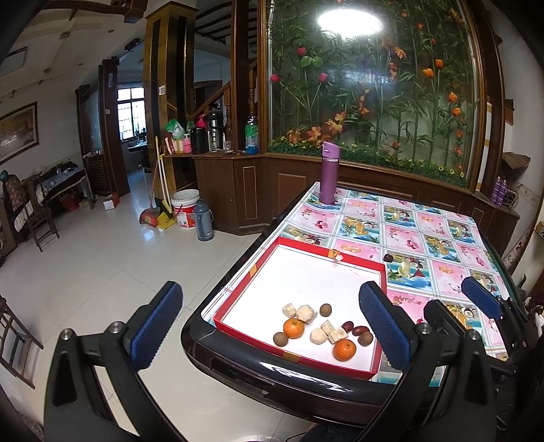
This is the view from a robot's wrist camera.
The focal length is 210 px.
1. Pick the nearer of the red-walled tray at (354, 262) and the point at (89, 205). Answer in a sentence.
From the camera's viewpoint, the closer of the red-walled tray at (354, 262) and the point at (89, 205) is the red-walled tray at (354, 262).
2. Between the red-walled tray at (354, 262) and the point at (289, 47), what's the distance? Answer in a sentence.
In the real scene, the red-walled tray at (354, 262) and the point at (289, 47) are separated by 1.63 m, point to point.
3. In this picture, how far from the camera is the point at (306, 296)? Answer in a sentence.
The camera's distance to the point at (306, 296) comes out to 0.37 m.
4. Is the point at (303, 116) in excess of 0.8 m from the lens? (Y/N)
Y.
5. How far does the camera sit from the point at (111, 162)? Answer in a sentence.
Relative to the camera, the point at (111, 162) sits at a depth of 2.58 m.
